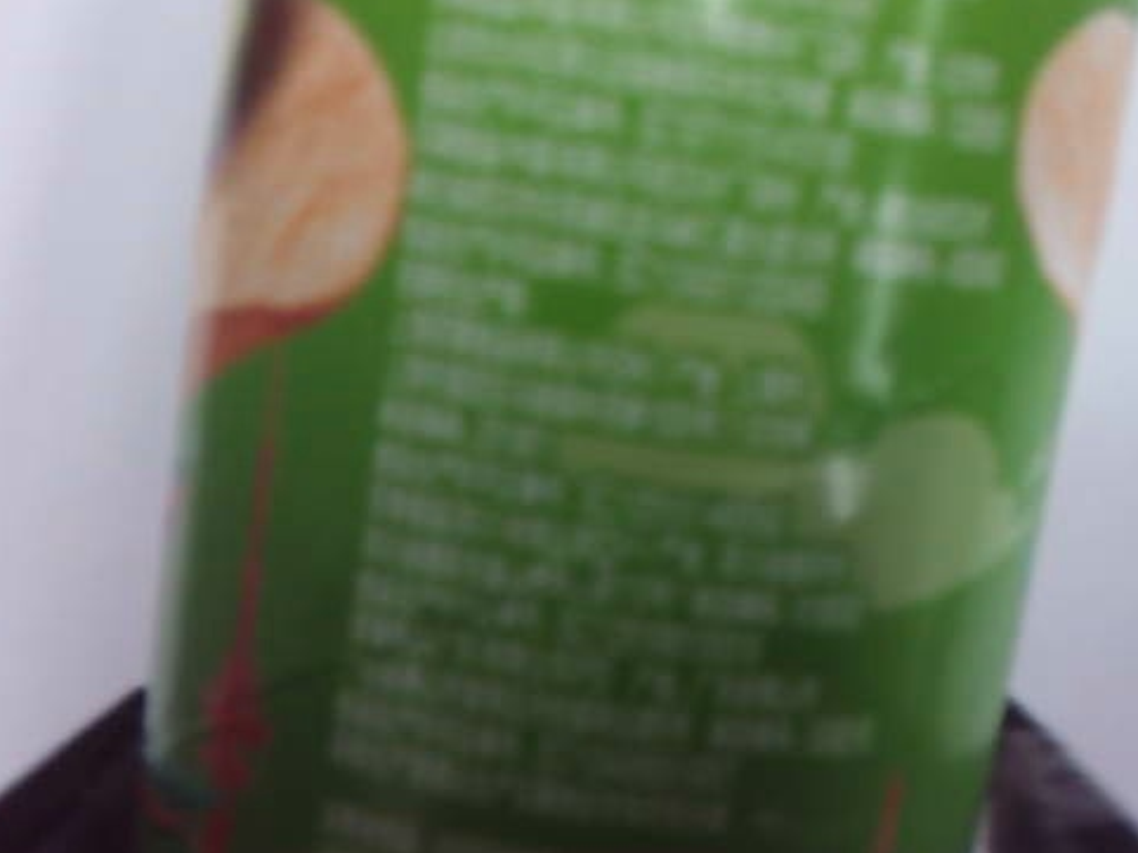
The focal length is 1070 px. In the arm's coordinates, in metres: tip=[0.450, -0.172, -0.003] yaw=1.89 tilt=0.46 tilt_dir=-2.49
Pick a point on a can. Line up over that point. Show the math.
Can: pixel (664, 173)
Spot straight below the gripper: (640, 595)
Gap right in the picture ≈ 0.013 m
Gap up in the picture ≈ 0.047 m
Picture right, in the arm's axes = (cos(yaw), sin(yaw)) = (cos(1.89), sin(1.89)) = (-0.314, 0.949)
Picture up, in the arm's axes = (-sin(yaw), cos(yaw)) = (-0.949, -0.314)
Move = gap right * picture right + gap up * picture up = 0.013 * (-0.314, 0.949) + 0.047 * (-0.949, -0.314) = (-0.049, -0.002) m
New position = tip + move = (0.450, -0.172) + (-0.049, -0.002) = (0.401, -0.174) m
Distance to move = sqrt((-0.049)^2 + (-0.002)^2) = 0.049 m
Lined up before the move (within 0.02 m)? 0.049 >= 0.02, so no
